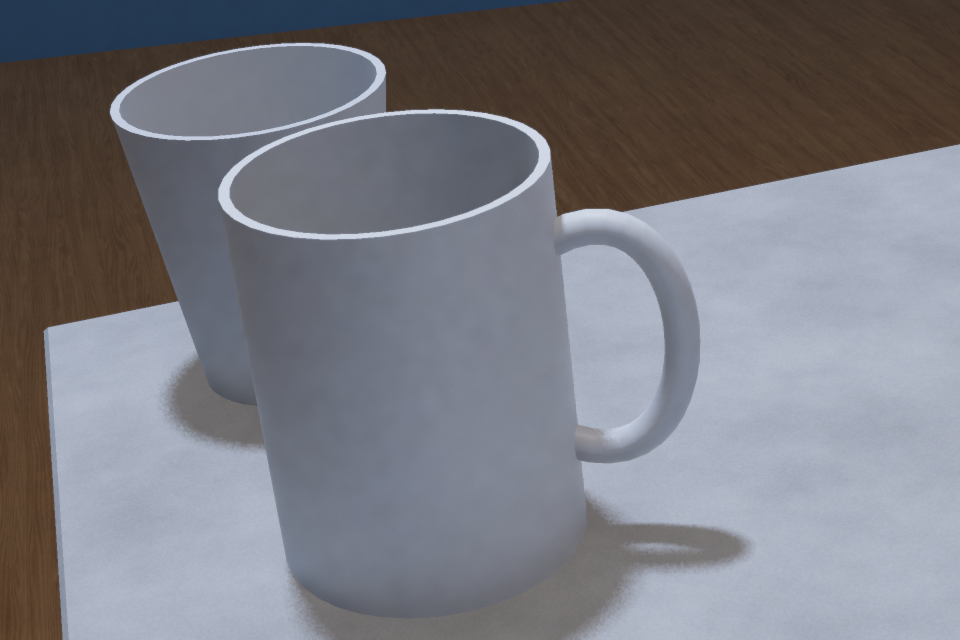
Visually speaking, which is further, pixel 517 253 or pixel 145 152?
pixel 145 152

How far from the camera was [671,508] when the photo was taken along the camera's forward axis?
54.4 cm

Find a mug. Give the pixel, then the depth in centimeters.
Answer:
(429, 355), 47.3 centimeters

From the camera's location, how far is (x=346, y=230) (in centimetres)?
54.7

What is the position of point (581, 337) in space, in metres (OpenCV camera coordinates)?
(0.036, 0.006, 0.648)

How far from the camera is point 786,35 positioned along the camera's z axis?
3310mm

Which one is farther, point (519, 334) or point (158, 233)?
point (158, 233)

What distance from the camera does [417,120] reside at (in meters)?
0.54

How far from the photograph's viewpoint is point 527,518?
0.51 m

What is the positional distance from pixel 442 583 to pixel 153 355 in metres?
0.21

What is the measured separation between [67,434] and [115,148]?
261.1 cm

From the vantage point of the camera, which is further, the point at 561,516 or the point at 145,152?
the point at 145,152

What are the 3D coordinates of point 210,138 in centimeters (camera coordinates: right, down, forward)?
(-8.3, -5.6, 57.2)

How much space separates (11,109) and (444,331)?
3098mm

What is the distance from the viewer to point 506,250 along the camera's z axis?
0.47 m

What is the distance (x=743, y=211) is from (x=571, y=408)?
0.770 ft

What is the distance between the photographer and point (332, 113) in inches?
22.82

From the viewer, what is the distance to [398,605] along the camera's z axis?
50.8 centimetres
